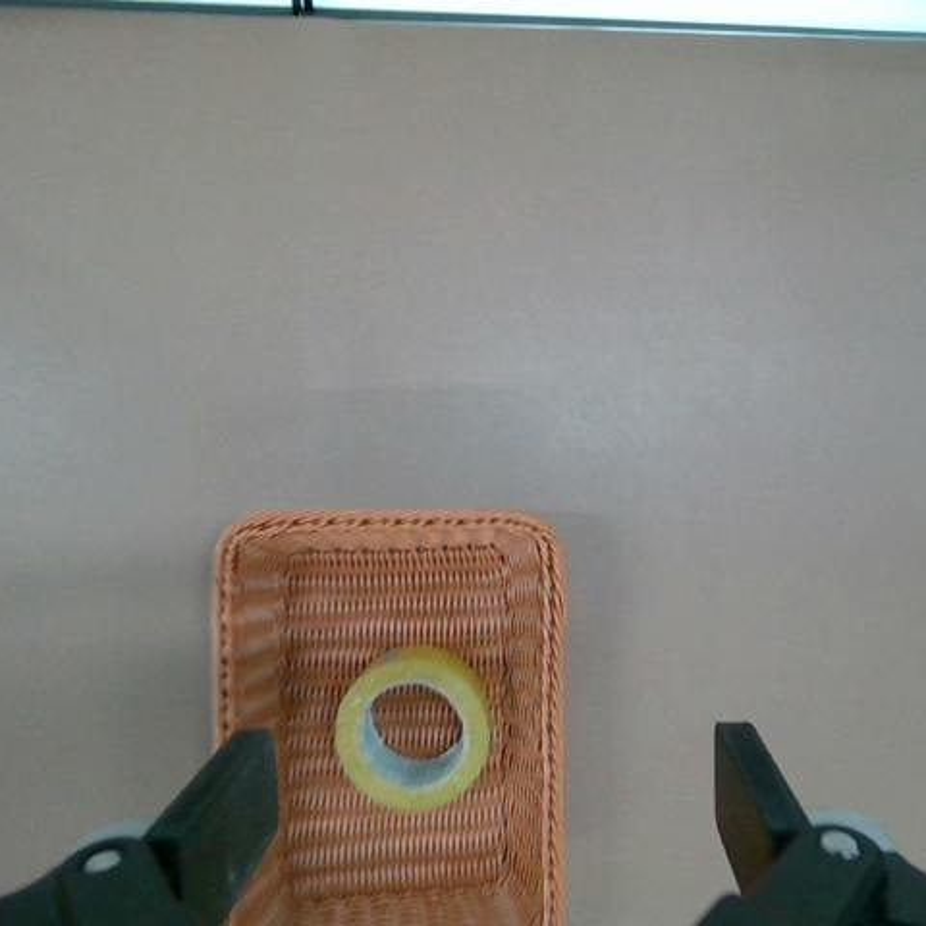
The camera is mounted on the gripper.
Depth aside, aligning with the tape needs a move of 9.2 cm to the left and 21.6 cm down.
